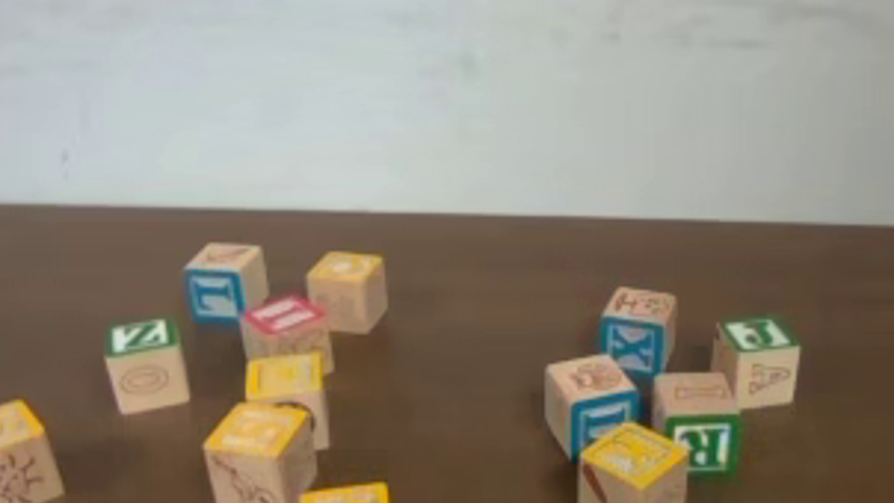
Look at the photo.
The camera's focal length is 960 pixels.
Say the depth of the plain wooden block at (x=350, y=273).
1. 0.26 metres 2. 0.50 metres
2
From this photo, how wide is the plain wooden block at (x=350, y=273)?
0.04 metres
